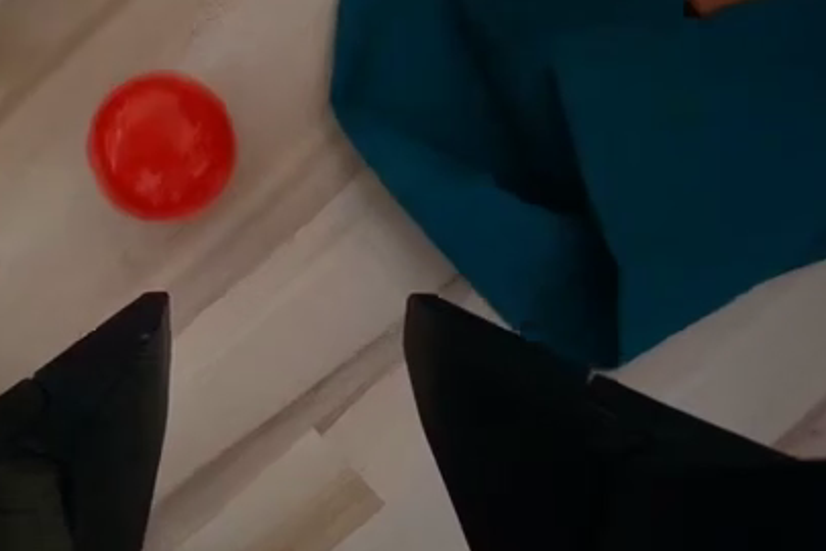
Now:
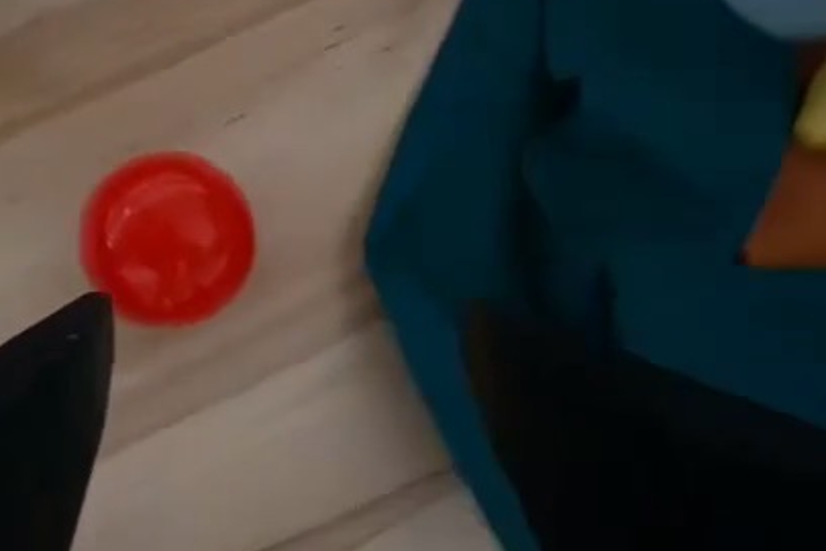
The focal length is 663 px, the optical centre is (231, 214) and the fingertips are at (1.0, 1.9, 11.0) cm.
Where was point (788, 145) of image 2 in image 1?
out of view
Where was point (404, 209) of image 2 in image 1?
[359, 61]
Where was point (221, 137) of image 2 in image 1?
[186, 49]
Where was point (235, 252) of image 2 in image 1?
[217, 141]
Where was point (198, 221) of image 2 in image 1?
[178, 124]
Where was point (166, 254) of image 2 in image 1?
[160, 158]
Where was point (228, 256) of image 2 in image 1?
[212, 146]
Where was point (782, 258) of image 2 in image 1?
out of view
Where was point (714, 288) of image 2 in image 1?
[665, 46]
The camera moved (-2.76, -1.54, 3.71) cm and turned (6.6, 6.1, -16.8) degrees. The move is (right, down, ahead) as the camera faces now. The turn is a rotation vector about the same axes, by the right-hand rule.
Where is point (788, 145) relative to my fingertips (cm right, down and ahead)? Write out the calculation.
Same point in image 1: out of view, so can't triangulate
Depth ≈ 24.7 cm
Right of the camera ≈ 21.1 cm
Down from the camera ≈ -2.6 cm
From the fingertips = (right, down, depth) - fingertips = (21.1, -2.6, 24.7) - (1.0, 1.9, 11.0) = (20.1, -4.5, 13.7) cm
Is that point where the fingertips would close? no
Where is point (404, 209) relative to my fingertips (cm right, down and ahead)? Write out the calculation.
Same point in image 1: (359, 61)
Lens distortion: small
With the camera's turn undone = (359, 61) rotated by (-6.6, -6.1, 16.8) degrees = (313, 172)
Shift in x = 313 - 404 = -91 px
Pixels from centre = 313 - 231 = 82 px
Depth = (focal length * move right - pixels from centre * move ahead) / shift = (663 * (-2.76) - 82 * 3.71) / (-91) = (-1829.88 - 304.22) / (-91) = -2134.1 / (-91) = 23.5 cm
Right of the camera = (x - centre x) * depth / focal length = (404 - 231) * 23.5 / 663 = 6.1 cm
Down from the camera = (y - centre y) * depth / focal length = (209 - 214) * 23.5 / 663 = -0.2 cm
From the fingertips = (right, down, depth) - fingertips = (6.1, -0.2, 23.5) - (1.0, 1.9, 11.0) = (5.1, -2.1, 12.5) cm
Is that point where the fingertips would close? no
